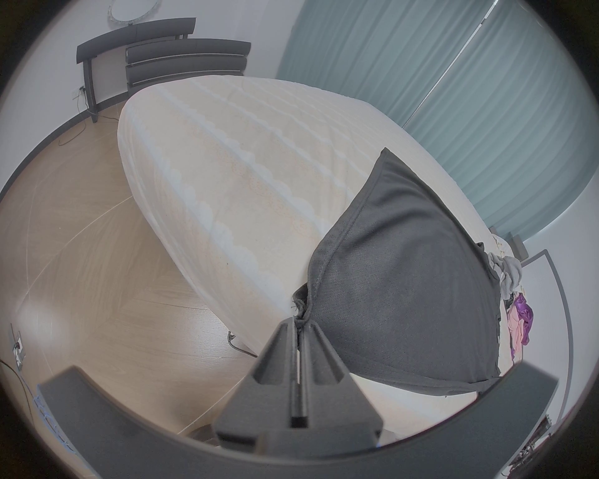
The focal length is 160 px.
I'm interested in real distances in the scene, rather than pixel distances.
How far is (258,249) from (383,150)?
1.220 ft

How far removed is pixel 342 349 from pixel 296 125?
31.6 centimetres

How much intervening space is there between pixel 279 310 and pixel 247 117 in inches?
10.57

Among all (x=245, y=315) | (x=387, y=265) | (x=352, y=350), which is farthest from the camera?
(x=387, y=265)

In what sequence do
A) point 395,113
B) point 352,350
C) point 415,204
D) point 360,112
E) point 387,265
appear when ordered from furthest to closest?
point 395,113, point 360,112, point 415,204, point 387,265, point 352,350

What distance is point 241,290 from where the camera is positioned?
0.397ft

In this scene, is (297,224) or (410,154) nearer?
(297,224)

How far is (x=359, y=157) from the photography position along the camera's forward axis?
0.27m

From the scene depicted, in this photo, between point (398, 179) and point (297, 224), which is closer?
point (297, 224)

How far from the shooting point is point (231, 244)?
0.407ft

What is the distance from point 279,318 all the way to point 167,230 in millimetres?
177

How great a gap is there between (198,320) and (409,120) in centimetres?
192.6

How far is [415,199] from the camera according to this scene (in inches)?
9.87

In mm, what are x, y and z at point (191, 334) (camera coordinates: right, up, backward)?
(-309, -273, -374)

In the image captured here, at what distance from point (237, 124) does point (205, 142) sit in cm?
6.4

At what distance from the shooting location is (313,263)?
129mm

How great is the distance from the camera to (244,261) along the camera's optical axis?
12.2cm

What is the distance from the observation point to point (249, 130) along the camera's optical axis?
7.60 inches

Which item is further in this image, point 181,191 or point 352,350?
point 181,191

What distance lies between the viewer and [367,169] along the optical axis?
255 mm

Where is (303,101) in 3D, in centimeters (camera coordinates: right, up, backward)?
(1.1, 36.4, -34.5)

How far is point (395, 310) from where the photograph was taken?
0.14 m

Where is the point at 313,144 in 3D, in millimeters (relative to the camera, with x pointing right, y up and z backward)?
(23, 148, -230)
